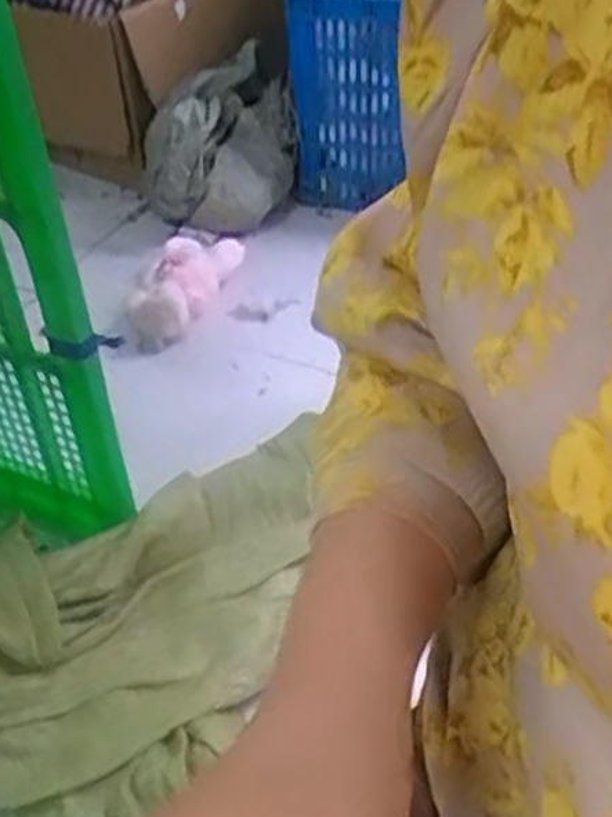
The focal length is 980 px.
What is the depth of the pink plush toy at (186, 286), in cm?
143.4
